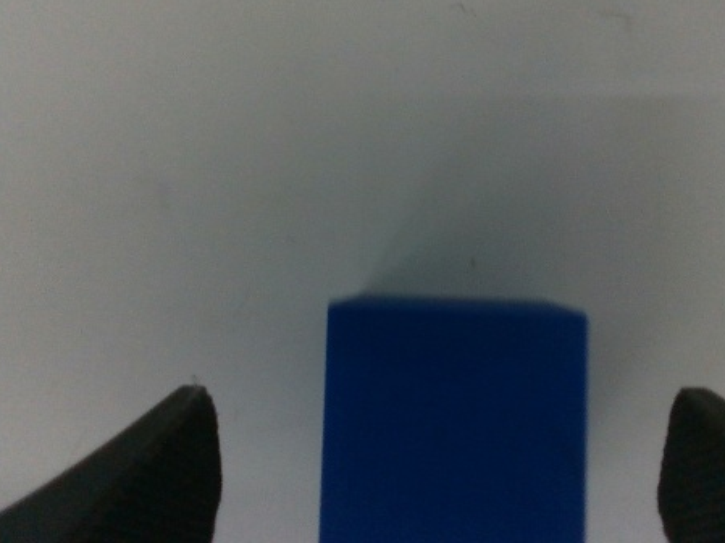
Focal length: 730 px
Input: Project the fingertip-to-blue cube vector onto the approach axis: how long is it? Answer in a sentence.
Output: Moving straight along its axis, the tool tip reaches the level of the blue cube after 1.4 centimetres.
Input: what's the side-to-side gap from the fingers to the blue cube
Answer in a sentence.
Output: The arm's lateral step to align the jaws with the blue cube is 0.5 centimetres right.
